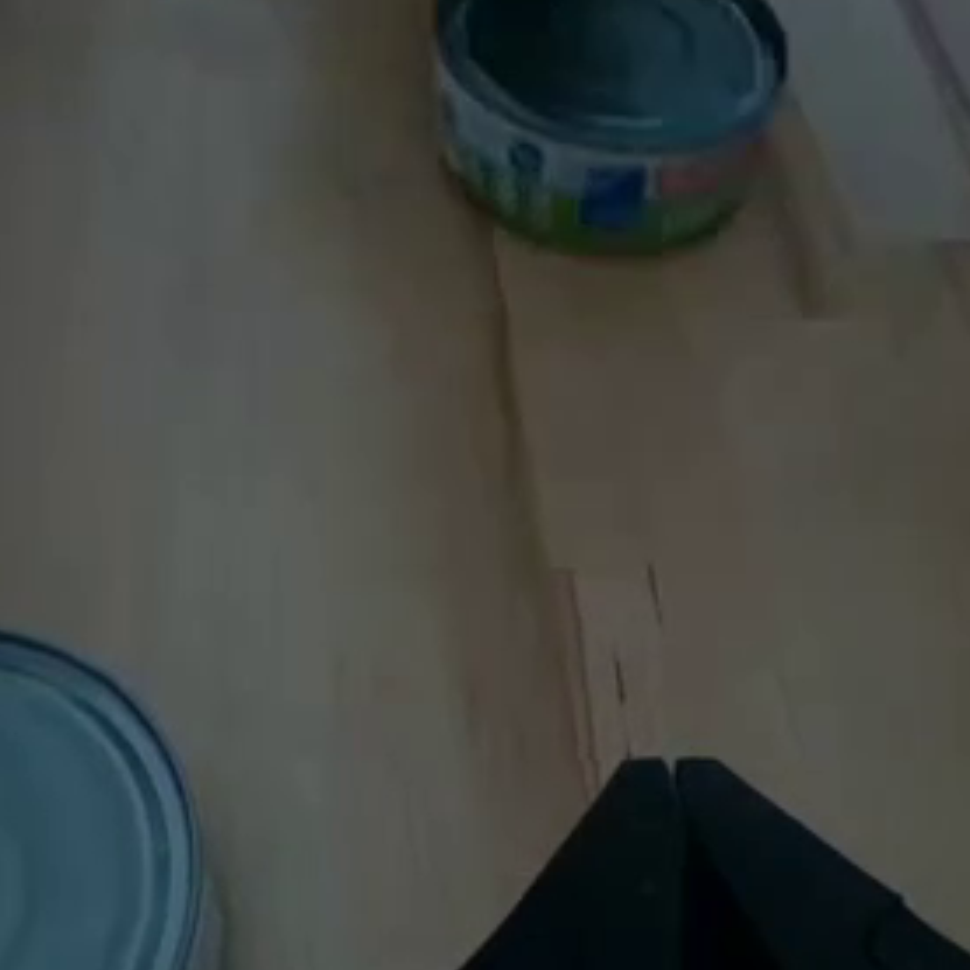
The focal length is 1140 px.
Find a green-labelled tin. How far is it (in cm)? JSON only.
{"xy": [607, 68], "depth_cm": 27.1}
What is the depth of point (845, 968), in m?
0.065
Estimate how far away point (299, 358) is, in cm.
25.1
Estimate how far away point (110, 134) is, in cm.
28.1
